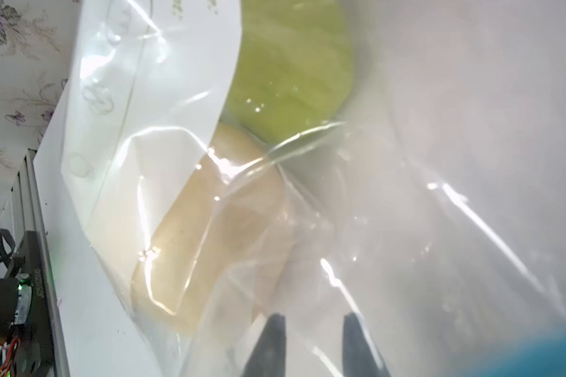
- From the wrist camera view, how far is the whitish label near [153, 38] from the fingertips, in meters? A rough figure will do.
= 0.11
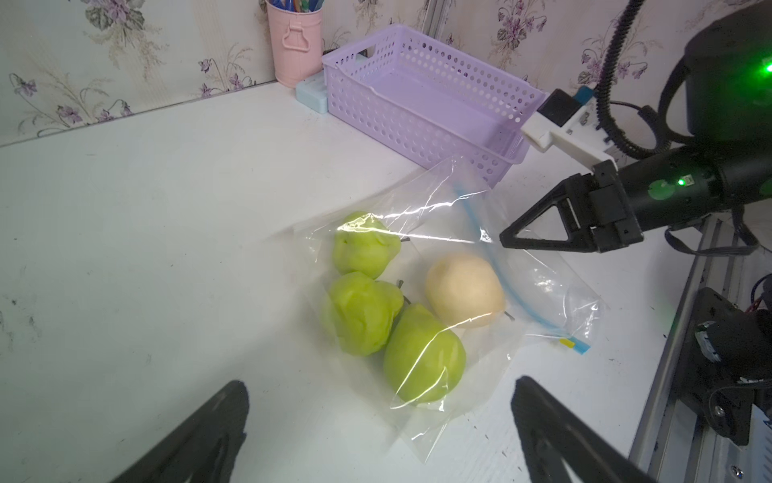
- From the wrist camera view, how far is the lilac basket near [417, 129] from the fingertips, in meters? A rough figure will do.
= 0.38
